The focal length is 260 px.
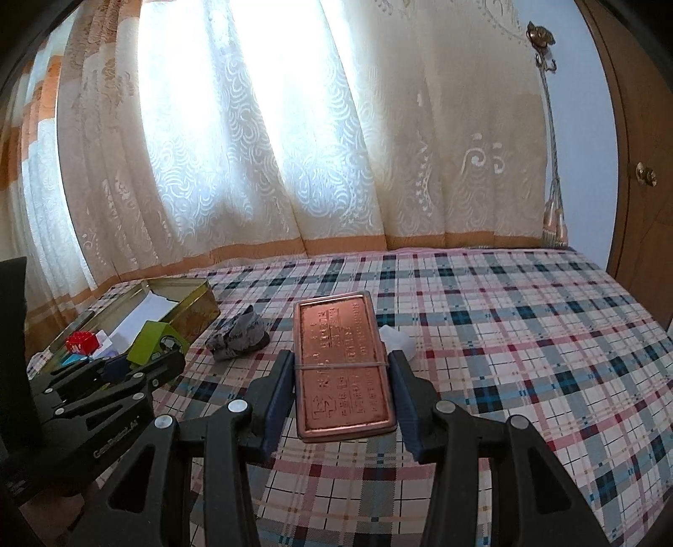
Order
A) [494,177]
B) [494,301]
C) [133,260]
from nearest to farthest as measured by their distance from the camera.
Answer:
[494,301]
[494,177]
[133,260]

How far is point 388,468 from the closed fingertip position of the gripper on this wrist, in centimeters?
8.3

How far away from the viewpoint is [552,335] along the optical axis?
197 millimetres

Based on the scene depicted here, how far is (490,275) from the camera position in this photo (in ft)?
1.040

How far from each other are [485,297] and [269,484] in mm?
292

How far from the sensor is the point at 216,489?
0.041 metres

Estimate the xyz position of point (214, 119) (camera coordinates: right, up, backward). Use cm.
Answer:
(-22.0, 30.0, -34.3)

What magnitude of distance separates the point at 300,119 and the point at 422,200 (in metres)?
0.231

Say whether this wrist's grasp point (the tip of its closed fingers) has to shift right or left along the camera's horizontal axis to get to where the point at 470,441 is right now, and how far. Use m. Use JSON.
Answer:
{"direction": "right", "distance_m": 0.036}

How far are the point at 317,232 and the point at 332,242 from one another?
30mm

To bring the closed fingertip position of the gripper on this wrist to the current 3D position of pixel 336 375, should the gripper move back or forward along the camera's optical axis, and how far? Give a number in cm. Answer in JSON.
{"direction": "back", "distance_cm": 2.2}

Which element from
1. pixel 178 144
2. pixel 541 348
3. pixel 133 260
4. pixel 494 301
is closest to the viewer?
pixel 541 348

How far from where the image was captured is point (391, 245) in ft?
1.430

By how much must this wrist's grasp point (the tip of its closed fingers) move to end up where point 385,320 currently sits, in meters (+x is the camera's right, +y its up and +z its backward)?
(0.048, 0.004, -0.142)

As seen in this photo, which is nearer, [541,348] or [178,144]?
[541,348]

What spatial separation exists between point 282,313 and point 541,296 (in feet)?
1.096

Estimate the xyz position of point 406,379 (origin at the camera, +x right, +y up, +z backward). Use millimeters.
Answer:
(25, -34, -91)

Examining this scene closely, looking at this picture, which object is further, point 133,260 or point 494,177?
point 133,260

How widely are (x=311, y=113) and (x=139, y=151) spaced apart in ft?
1.209

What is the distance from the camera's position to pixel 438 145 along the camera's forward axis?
326mm

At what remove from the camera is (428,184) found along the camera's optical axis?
0.365 meters

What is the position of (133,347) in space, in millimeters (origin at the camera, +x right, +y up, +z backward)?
(-155, -43, -145)

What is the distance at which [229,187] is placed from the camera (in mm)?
423

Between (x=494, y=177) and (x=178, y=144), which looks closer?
(x=494, y=177)

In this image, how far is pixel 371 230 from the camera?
42.2 centimetres

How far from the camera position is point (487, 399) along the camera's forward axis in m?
0.162

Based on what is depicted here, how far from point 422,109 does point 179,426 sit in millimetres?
424
